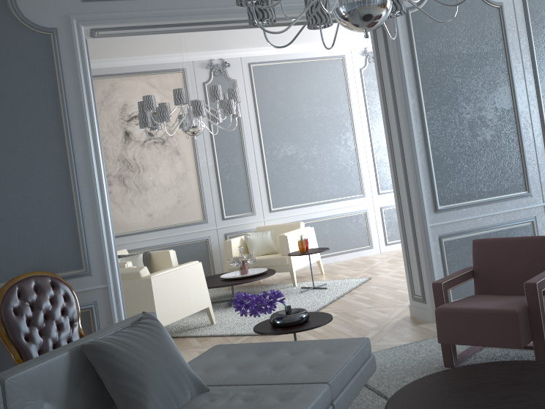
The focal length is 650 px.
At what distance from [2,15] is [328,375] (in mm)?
2724

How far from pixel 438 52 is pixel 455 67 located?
171 mm

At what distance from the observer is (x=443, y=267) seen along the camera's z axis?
4.49 m

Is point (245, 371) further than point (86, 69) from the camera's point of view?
No

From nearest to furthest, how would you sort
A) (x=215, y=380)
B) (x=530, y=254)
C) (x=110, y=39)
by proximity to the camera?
(x=215, y=380)
(x=530, y=254)
(x=110, y=39)

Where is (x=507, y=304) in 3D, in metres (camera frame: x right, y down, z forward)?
(1.15, 0.49, 3.17)

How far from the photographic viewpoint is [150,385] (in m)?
2.26

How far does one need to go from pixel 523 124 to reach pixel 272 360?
2.91m

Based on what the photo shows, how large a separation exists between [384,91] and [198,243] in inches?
146

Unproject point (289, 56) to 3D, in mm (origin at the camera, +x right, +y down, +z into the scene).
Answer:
(214, -1840, 8007)

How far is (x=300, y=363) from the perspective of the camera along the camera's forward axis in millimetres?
2725

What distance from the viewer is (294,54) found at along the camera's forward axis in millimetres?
8022

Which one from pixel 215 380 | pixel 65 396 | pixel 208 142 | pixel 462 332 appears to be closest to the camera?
pixel 65 396

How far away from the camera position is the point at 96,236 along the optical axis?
3.84 meters

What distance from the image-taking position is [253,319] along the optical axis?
5432 millimetres

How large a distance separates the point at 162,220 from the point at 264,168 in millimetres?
1357

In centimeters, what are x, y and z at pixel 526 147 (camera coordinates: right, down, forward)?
(187, -42, 469)

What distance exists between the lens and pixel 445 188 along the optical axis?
4.49m

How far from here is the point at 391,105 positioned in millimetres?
4553

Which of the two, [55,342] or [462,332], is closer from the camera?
[462,332]

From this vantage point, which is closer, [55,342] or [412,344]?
[55,342]

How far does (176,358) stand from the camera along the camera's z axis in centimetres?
244

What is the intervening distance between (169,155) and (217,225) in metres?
1.00
